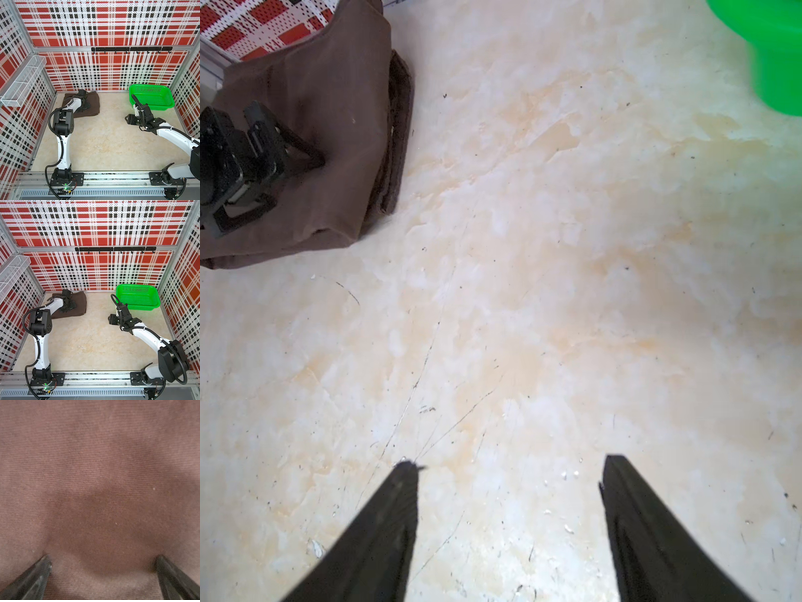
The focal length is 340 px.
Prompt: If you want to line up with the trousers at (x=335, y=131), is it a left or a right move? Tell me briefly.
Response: Pretty sure it's left.

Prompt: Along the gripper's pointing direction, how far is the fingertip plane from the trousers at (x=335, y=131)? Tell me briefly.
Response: About 13.4 in.

